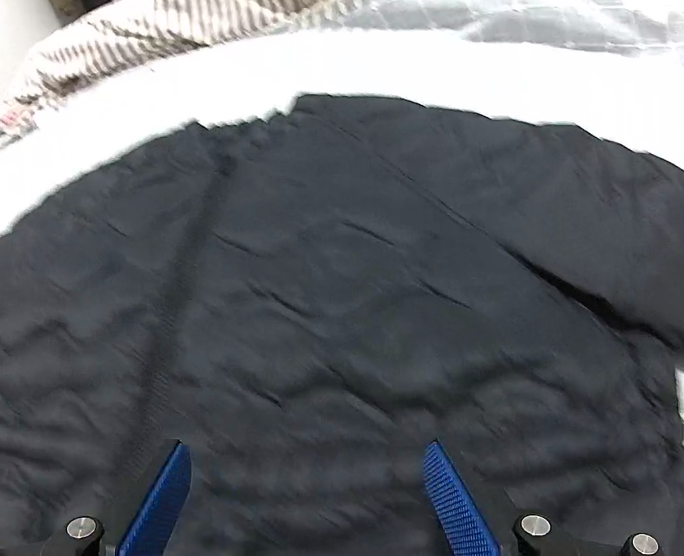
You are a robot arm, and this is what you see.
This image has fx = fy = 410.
I wonder if point <493, 131> is further away from the camera than point <88, 430>. Yes or no?
Answer: yes
I wonder if point <312, 48> is further away from the camera than point <201, 220>. Yes or no?
Answer: yes
I wonder if point <70, 329> is further away from the camera than point <641, 446>. Yes or no?
Answer: yes
